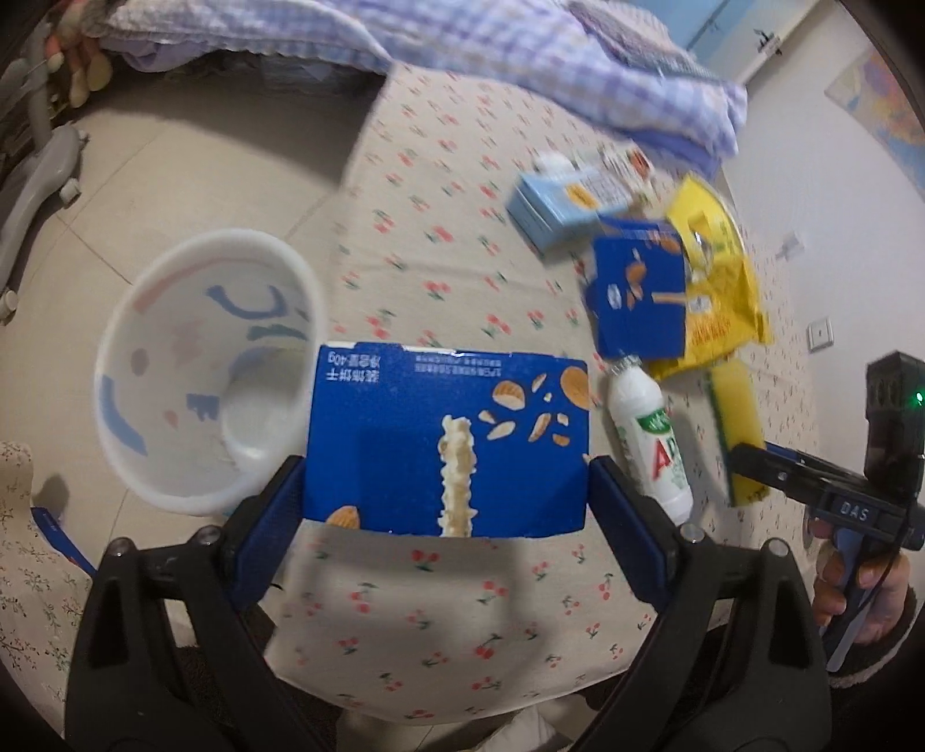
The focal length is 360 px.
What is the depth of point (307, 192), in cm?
58.5
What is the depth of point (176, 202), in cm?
50.1
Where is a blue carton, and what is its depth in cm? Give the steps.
Position in the image: (438, 442)
Edges: (442, 534), (455, 351)
Size in the image = √((455 − 442)² + (534 − 351)²) = 183 px
Actual size ≈ 5.6 cm
Depth = focal length × actual size ÷ size in the image = 360 × 5.6 ÷ 183 = 11.0 cm
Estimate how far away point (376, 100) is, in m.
0.724
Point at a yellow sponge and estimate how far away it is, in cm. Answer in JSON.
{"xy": [730, 384], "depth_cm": 15.9}
